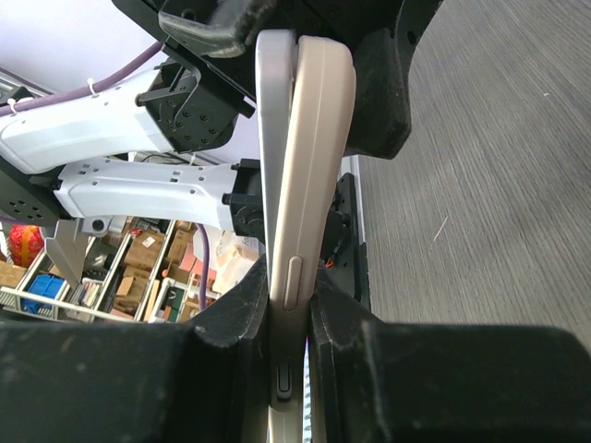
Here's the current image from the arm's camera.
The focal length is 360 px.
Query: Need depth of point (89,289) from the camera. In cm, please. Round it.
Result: 343 cm.
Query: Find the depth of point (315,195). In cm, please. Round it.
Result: 8 cm.
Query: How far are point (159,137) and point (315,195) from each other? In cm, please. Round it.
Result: 26 cm.
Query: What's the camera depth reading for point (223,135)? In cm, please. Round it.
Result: 29 cm.
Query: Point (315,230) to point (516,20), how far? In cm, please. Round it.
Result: 35 cm.
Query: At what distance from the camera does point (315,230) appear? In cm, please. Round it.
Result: 9 cm.
